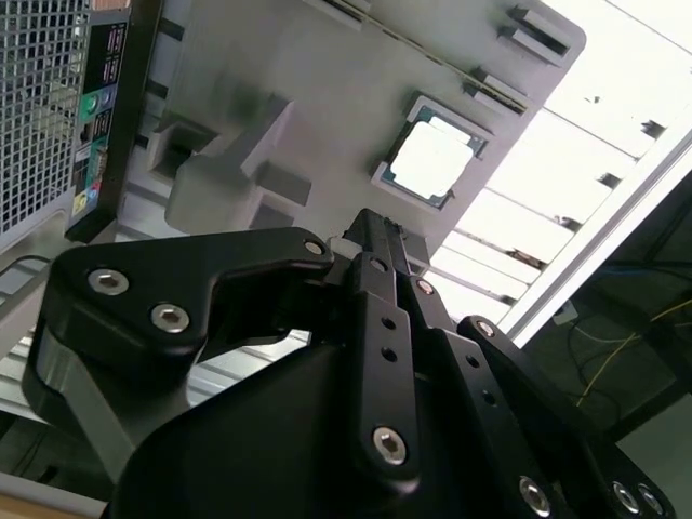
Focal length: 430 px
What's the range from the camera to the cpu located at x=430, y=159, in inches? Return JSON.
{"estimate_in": 10.9}
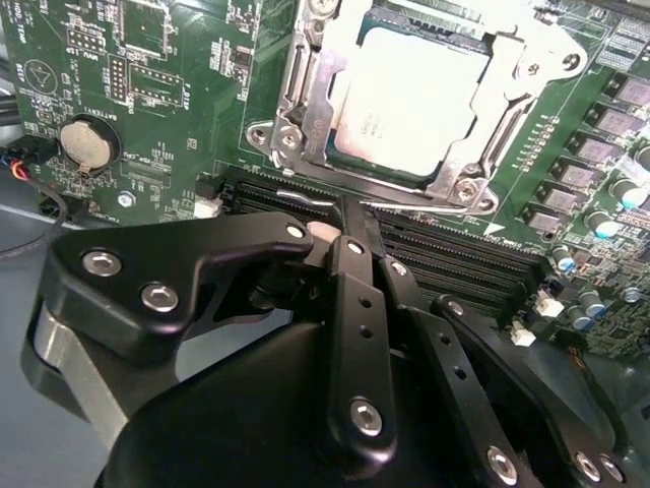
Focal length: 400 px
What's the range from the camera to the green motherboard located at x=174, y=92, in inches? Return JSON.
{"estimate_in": 5.9}
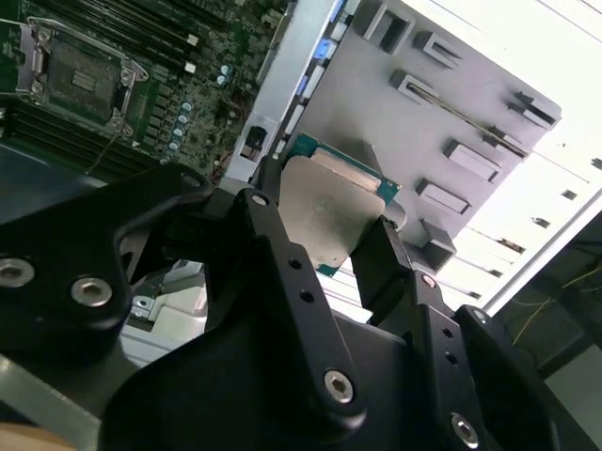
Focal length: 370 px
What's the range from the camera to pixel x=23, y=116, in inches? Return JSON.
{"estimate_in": 13.6}
